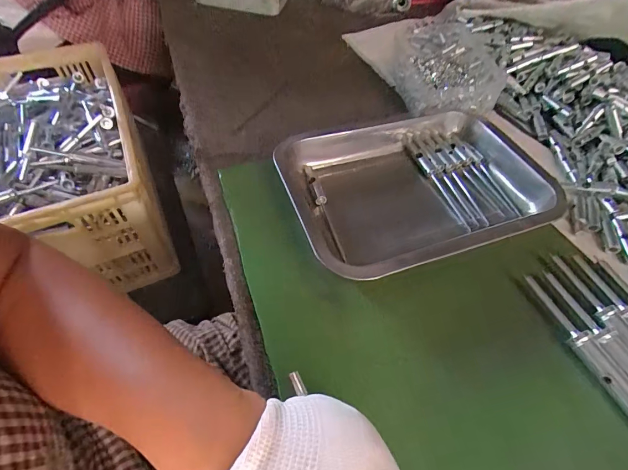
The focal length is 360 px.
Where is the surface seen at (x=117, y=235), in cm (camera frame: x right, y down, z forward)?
(-32.6, 0.0, 59.2)

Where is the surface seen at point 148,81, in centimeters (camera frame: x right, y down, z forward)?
(-47.3, -43.8, 101.8)

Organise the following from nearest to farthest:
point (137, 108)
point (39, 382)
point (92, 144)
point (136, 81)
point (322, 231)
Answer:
1. point (39, 382)
2. point (322, 231)
3. point (92, 144)
4. point (136, 81)
5. point (137, 108)

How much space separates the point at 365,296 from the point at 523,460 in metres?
0.157

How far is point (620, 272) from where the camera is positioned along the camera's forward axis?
1.089ft

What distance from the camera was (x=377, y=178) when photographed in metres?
0.405

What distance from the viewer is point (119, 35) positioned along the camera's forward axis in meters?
0.822

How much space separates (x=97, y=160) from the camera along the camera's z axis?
1.933 ft

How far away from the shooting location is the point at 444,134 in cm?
43.3

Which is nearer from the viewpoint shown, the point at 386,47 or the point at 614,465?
the point at 614,465

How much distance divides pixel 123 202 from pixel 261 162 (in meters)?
0.255

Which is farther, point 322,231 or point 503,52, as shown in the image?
point 503,52

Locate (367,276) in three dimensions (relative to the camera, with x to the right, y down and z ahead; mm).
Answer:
(42, 33, 284)

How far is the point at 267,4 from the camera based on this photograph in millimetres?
674

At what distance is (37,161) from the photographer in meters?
0.578

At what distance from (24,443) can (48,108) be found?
2.296 ft

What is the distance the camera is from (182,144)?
125.0 cm

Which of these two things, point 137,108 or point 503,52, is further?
point 137,108

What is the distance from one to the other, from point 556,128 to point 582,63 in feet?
0.333

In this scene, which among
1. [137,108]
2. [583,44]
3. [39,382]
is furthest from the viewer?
[137,108]

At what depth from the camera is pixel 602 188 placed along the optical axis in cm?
37.8

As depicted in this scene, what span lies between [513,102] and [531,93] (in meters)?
0.039

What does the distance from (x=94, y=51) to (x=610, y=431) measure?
0.996 m
